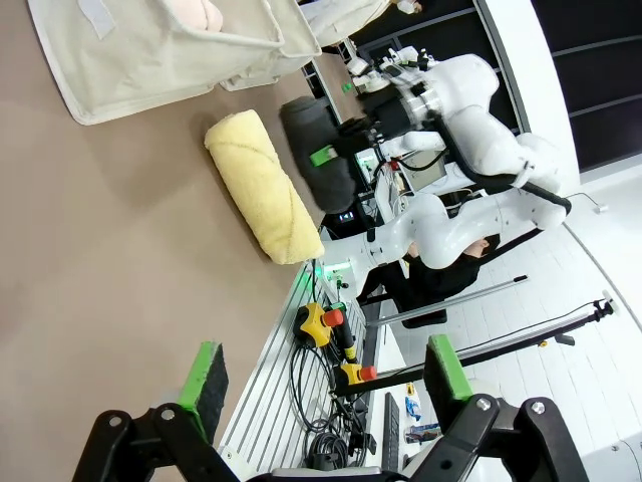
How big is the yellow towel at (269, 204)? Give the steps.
Actual span ≈ 21.1 cm
Edge pixels: (225, 119), (300, 261)
Span in pixels = √((300 − 225)² + (261 − 119)²) = 161 px
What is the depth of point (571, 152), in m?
3.64
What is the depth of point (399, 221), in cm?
102.3
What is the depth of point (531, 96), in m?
3.53
